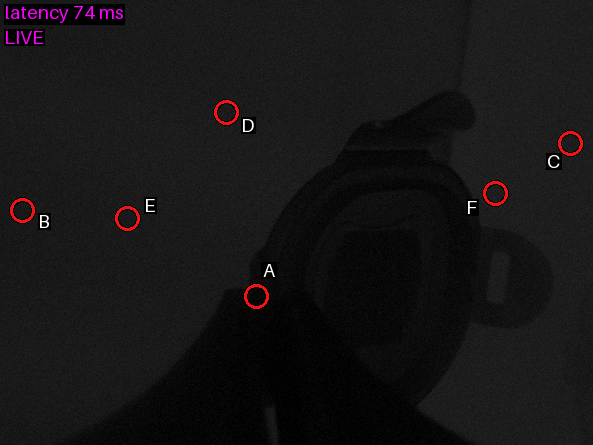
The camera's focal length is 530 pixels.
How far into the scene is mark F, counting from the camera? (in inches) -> Its depth is about 18.0 inches.
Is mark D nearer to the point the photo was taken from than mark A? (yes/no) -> No
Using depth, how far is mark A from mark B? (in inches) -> Estimated: 13.8 inches.
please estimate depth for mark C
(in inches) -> I'd say 15.7 inches.
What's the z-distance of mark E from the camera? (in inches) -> Mark E sits about 16.7 inches away.
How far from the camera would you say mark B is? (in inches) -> About 15.8 inches.
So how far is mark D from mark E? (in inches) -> The distance is about 4.9 inches.
